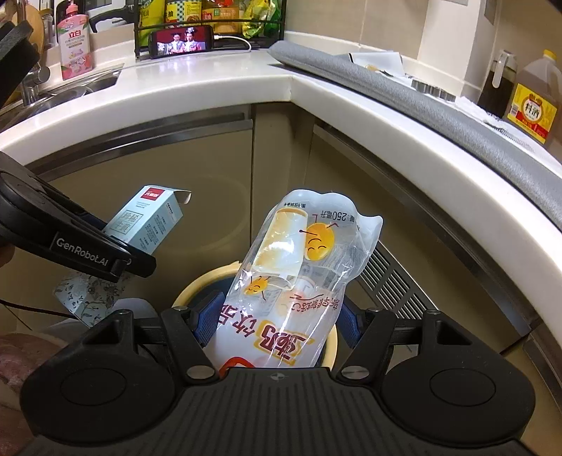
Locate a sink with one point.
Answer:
(70,88)

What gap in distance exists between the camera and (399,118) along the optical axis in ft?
0.742

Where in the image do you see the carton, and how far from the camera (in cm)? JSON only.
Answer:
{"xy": [148, 225], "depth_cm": 19.4}

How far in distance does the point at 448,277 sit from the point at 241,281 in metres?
0.201

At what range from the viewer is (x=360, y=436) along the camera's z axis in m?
0.037

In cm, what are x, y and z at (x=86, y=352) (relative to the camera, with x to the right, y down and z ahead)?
(-5.4, 3.3, 5.3)

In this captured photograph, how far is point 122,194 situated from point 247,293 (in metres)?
0.282

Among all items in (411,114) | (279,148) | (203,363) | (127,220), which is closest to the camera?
(203,363)

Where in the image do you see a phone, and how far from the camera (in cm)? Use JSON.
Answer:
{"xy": [181, 42], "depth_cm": 49.6}

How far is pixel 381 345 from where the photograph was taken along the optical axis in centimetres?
7.0

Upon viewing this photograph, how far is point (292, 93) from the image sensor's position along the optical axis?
0.327 meters

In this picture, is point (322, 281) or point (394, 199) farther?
point (394, 199)

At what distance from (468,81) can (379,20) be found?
0.885 ft

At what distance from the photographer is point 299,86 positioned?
0.308 meters

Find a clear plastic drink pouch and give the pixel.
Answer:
[299, 277]

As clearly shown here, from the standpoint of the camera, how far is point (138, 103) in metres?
0.243

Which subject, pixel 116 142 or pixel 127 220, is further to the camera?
pixel 116 142

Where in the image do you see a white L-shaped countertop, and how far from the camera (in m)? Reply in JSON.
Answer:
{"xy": [218, 88], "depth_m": 0.282}

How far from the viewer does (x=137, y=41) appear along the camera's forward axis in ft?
1.472

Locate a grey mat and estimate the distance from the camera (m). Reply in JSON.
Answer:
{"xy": [404, 95], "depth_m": 0.227}

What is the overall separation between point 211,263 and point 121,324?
44.8 cm

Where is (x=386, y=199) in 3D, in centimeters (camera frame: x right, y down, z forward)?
(11.6, -3.7, 27.1)

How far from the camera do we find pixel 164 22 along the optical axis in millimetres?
457
